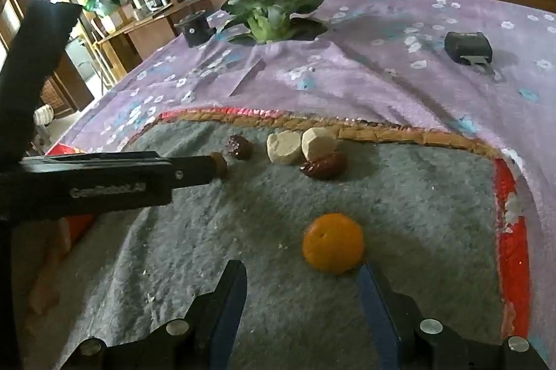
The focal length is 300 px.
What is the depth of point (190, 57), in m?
0.51
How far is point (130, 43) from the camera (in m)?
1.86
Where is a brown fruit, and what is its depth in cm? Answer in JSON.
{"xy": [332, 165], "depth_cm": 20.7}
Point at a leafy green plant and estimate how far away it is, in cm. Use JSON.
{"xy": [266, 4], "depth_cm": 36.4}
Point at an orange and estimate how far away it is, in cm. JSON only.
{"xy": [332, 245], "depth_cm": 15.2}
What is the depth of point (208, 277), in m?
0.19
